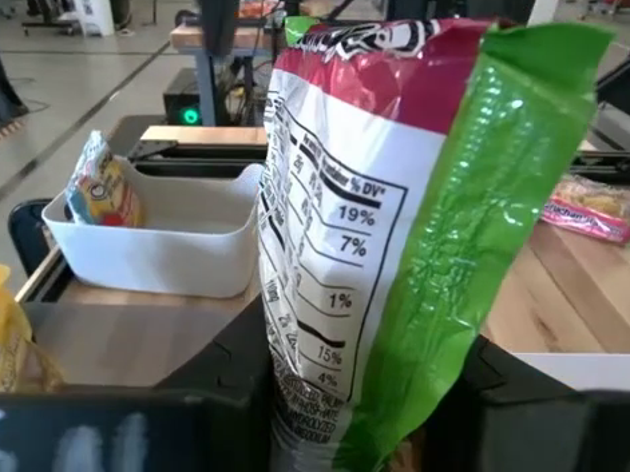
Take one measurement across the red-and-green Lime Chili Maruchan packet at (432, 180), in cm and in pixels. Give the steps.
Actual size: about 5.6 cm
Edge pixels: (425, 421), (437, 20)
Size in pixels = sqrt((437 - 425)^2 + (421 - 20)^2) = 401 px
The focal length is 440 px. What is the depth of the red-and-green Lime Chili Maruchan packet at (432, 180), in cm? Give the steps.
Distance from the camera = focal length * actual size / size in pixels = 440 * 5.6 / 401 = 6.1 cm
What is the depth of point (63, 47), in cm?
453.3
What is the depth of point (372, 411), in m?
0.070
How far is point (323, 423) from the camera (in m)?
0.073
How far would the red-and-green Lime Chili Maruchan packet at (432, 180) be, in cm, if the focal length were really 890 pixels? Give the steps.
Distance from the camera = focal length * actual size / size in pixels = 890 * 5.6 / 401 = 12.4 cm
